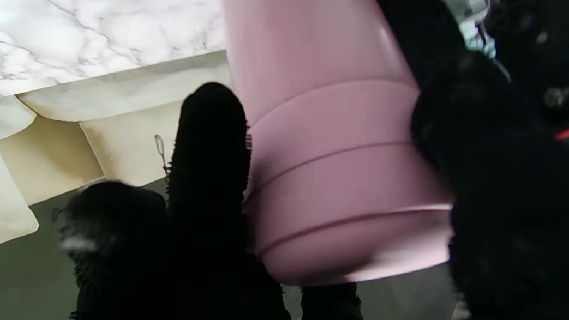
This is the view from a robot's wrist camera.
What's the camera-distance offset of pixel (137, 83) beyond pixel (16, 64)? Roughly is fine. The distance from the camera to pixel (137, 83) exceeds that to pixel (16, 64) by 27 cm.
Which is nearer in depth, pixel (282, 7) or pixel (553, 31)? The nearer to the camera, of pixel (282, 7) and pixel (553, 31), is pixel (282, 7).
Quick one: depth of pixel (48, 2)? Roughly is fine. The z-distance from the camera to pixel (48, 2) is 23 cm.
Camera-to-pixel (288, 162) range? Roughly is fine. The distance from the camera to pixel (288, 162) is 9 cm.
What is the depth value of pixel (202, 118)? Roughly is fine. In camera coordinates, pixel (202, 118) has a depth of 8 cm.
